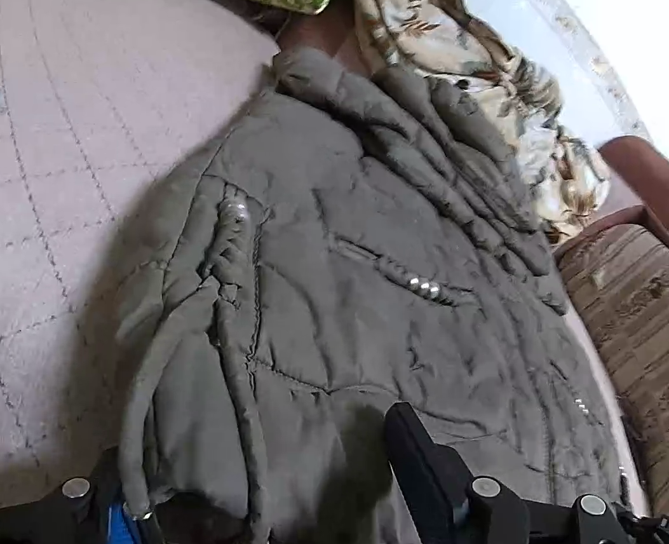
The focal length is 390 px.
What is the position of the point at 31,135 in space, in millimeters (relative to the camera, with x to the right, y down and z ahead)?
(-146, -73, 143)

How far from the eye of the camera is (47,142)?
14.7cm

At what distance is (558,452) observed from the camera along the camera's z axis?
0.22 metres

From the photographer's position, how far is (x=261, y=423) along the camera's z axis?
0.334 ft

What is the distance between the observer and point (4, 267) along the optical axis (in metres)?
0.10

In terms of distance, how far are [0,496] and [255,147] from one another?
0.661 feet

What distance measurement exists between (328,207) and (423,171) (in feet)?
0.55

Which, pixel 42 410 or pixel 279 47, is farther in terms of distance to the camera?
pixel 279 47

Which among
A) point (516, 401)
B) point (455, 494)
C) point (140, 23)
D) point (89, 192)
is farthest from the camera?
point (140, 23)

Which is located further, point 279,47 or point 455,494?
point 279,47

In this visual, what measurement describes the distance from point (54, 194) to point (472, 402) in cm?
22.0

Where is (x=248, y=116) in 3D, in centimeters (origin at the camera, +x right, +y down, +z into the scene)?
(-5.5, -10.5, 24.4)

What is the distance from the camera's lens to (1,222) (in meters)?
0.11

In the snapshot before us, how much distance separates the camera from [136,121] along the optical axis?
20.5cm

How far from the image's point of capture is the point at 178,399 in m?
0.09

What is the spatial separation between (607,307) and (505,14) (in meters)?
0.79

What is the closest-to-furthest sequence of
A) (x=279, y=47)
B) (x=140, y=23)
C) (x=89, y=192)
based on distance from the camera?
(x=89, y=192) < (x=140, y=23) < (x=279, y=47)

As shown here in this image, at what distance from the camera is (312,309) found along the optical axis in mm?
146

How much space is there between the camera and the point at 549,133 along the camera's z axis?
0.84 meters

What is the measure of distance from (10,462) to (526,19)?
123.3 cm

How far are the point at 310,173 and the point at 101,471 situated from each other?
7.73 inches

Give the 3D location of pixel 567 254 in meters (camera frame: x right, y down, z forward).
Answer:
(0.653, -0.062, 0.953)

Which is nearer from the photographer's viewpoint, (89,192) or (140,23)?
(89,192)
